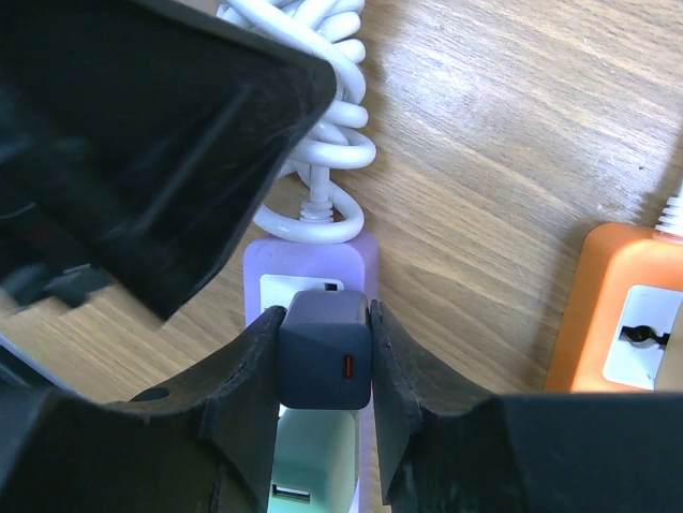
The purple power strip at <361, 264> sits 14.9cm from the camera.
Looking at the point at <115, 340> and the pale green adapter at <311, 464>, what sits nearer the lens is the pale green adapter at <311, 464>.
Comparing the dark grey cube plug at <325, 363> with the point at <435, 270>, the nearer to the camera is the dark grey cube plug at <325, 363>.
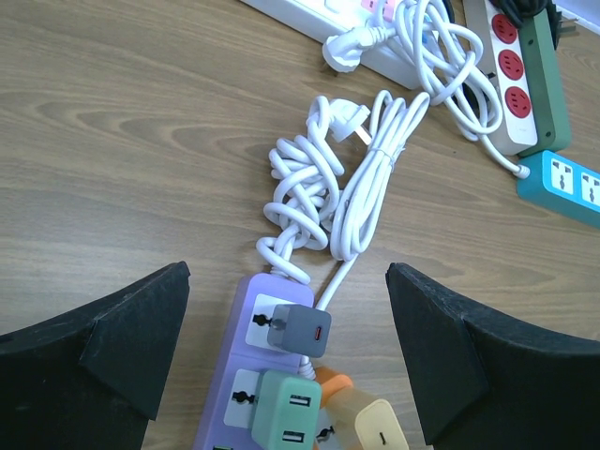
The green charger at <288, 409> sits 19.7cm from the camera.
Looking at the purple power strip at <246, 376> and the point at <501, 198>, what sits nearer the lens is the purple power strip at <246, 376>.
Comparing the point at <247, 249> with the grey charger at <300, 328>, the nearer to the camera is the grey charger at <300, 328>.
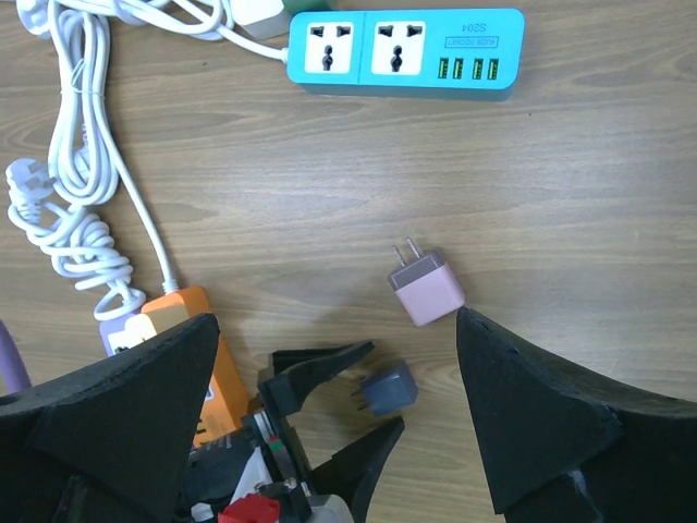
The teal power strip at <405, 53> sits 28.6cm from the camera.
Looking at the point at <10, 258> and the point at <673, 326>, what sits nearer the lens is the point at <673, 326>.
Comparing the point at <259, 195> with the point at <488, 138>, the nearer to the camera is the point at <488, 138>.
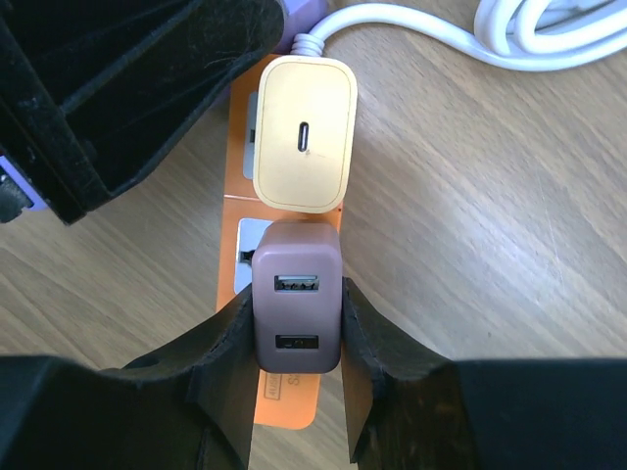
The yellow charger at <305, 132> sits 10.9cm from the camera.
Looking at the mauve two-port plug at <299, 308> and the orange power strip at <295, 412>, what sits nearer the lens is the mauve two-port plug.
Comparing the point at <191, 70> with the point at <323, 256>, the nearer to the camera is the point at <191, 70>.
